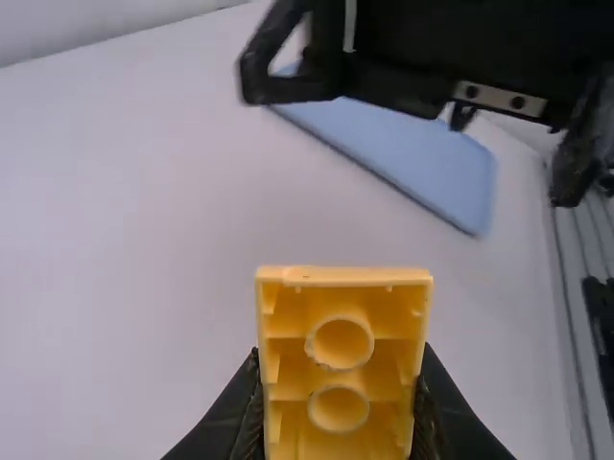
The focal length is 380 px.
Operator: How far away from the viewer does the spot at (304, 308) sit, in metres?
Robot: ~0.071 m.
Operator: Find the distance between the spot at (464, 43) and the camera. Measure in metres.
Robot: ~0.154 m.
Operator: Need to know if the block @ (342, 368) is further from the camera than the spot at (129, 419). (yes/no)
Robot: No.
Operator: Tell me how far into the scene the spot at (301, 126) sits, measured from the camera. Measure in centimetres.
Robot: ~51.3 cm.
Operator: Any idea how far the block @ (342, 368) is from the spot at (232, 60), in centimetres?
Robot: ~57.7 cm.
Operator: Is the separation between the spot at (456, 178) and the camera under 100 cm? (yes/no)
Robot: Yes.
